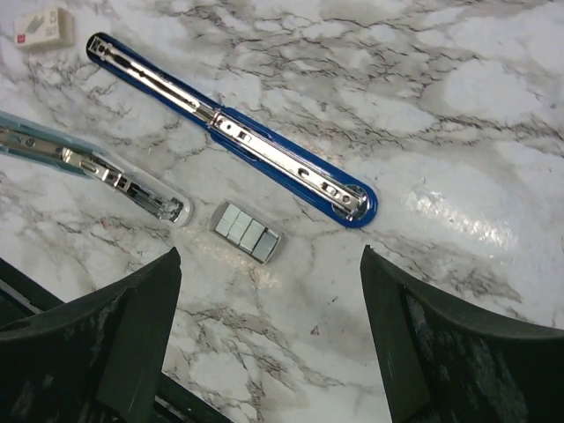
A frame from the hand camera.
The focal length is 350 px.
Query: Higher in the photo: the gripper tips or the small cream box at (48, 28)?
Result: the small cream box at (48, 28)
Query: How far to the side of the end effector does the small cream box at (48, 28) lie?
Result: left by 21.7cm
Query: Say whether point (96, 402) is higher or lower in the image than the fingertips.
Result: lower
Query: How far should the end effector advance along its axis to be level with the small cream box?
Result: 26.5cm
